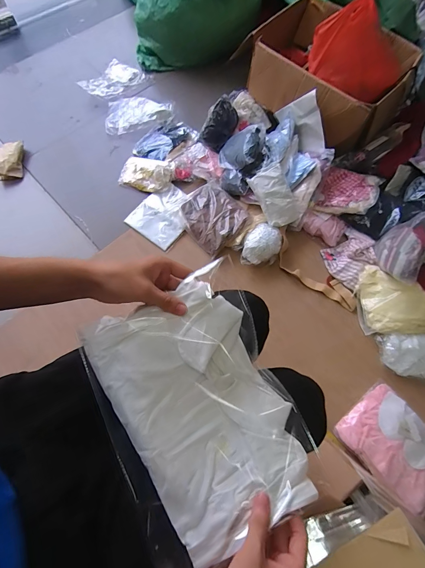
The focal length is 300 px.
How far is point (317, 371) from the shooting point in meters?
1.034

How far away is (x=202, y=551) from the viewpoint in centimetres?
32.9

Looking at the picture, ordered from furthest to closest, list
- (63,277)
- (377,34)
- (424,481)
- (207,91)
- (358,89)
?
1. (207,91)
2. (358,89)
3. (377,34)
4. (424,481)
5. (63,277)

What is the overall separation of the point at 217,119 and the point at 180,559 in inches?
54.69

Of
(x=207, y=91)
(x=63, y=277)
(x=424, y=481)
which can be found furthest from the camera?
(x=207, y=91)

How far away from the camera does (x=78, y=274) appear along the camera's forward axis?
34.6 centimetres

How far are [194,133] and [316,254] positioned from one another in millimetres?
764

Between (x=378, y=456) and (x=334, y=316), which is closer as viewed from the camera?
(x=378, y=456)

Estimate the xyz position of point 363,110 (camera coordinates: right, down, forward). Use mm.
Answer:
(546, -626, 1071)

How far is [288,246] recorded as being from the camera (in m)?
1.141

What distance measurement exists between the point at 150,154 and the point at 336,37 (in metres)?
0.834

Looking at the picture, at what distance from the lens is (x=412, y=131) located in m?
1.205

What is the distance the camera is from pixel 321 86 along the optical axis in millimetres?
1092

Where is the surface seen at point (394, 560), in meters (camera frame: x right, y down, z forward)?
(0.235, 0.356, 0.381)

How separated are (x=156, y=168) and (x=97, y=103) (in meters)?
0.532

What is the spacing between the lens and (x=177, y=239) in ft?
3.901

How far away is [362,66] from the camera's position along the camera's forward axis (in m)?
1.197

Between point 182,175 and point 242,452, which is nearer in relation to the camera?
point 242,452

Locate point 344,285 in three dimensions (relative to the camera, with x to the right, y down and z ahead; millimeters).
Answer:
(496, 4, 1113)

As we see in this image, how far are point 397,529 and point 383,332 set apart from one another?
75.0 cm

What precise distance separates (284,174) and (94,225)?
810mm

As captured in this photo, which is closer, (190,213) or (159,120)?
(190,213)

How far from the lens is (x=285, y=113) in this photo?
121.3 cm
